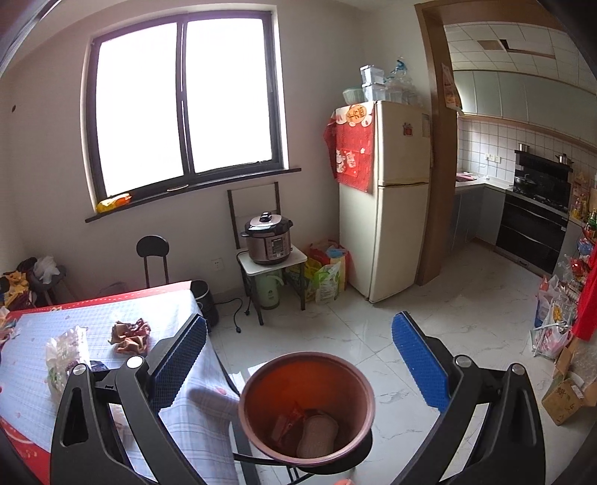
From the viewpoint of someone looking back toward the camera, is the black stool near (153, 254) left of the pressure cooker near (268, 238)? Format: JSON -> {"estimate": "no"}
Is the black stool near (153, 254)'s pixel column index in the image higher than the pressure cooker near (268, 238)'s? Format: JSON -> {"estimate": "no"}
